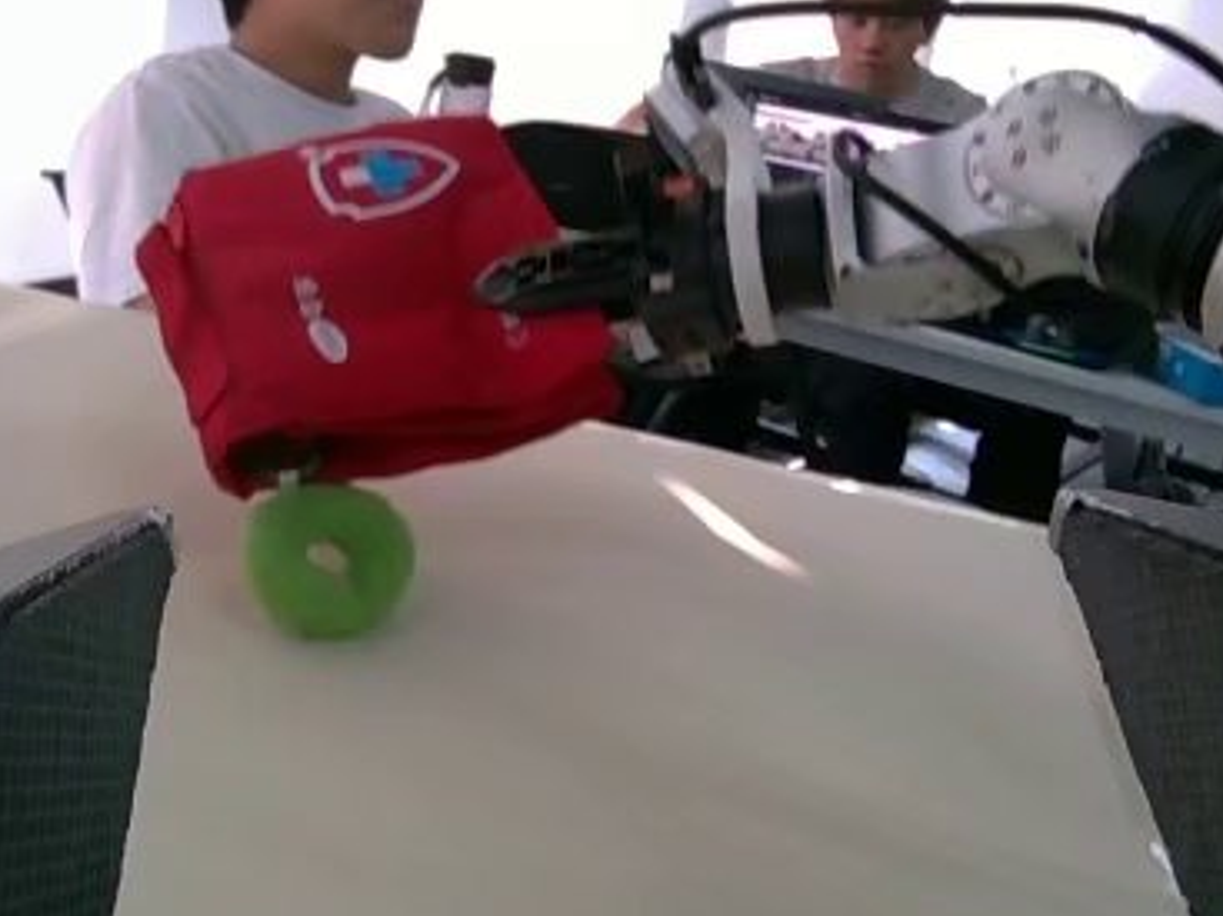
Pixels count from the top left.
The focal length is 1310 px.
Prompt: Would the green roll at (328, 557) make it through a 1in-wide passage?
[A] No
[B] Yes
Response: A

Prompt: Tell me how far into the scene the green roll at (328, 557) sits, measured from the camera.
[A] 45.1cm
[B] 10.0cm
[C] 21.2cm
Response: A

